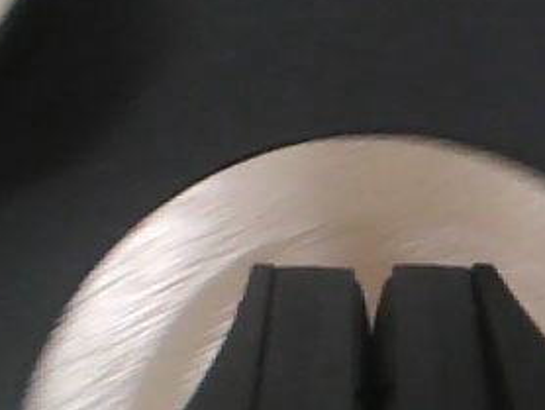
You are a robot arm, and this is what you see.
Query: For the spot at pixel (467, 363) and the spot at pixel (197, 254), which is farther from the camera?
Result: It would be the spot at pixel (197, 254).
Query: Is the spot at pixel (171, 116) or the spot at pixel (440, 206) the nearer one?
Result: The closer one is the spot at pixel (440, 206).
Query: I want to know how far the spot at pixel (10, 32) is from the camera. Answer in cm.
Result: Around 44.4 cm.
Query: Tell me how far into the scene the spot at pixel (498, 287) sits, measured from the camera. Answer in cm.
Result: Approximately 10.9 cm.
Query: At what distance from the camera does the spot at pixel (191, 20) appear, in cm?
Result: Looks like 42.0 cm.
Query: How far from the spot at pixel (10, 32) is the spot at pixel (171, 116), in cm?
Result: Just about 9.2 cm.
